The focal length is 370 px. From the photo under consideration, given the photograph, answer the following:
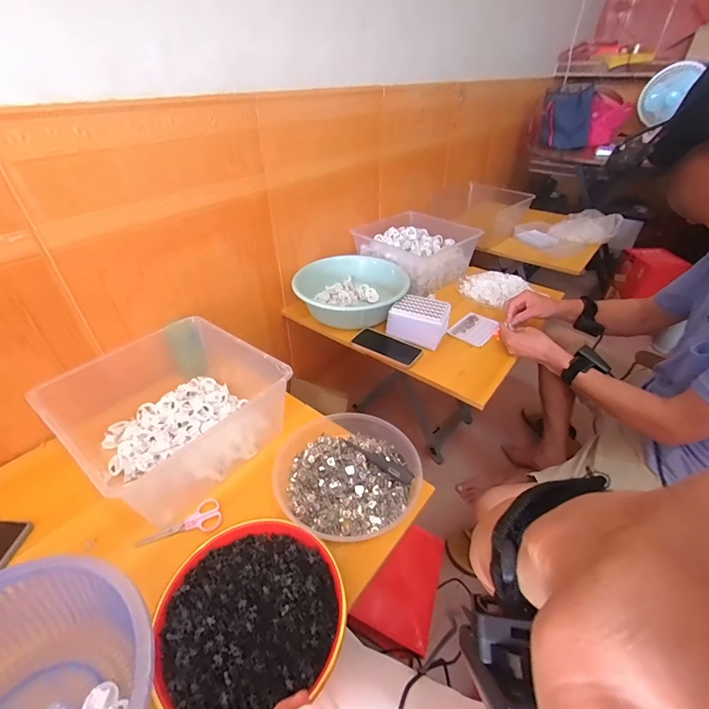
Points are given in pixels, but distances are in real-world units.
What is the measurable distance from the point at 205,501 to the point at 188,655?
198 mm

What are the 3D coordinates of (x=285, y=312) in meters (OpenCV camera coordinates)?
(-0.192, -0.118, 1.018)

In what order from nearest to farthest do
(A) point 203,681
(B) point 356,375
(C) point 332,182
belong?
1. (A) point 203,681
2. (C) point 332,182
3. (B) point 356,375

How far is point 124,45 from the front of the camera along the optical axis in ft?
1.831

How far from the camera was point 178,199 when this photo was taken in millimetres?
703

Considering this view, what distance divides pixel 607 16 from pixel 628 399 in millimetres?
2193

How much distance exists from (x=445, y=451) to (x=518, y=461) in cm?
27.1

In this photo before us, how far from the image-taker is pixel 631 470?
74.5 centimetres

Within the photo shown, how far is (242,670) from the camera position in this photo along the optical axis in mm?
393

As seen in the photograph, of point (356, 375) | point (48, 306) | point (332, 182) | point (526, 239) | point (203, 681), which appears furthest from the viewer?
point (526, 239)

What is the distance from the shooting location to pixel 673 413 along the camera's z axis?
2.032 ft

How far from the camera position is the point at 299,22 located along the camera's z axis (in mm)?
681

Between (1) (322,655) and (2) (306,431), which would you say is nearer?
(1) (322,655)

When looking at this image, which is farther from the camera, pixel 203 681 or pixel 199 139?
pixel 199 139

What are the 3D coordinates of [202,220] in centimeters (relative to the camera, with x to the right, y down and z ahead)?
(-31.3, -27.6, 75.5)

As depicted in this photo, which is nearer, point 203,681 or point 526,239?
point 203,681

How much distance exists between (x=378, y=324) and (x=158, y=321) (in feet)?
1.632

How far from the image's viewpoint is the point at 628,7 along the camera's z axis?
172.0 centimetres

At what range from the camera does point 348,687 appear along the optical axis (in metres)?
0.449

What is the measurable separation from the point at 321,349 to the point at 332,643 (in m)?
0.906

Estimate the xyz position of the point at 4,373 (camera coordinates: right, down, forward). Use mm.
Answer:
(-571, 31, 597)

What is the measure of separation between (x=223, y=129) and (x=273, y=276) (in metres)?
0.337

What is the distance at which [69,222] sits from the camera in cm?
58.3
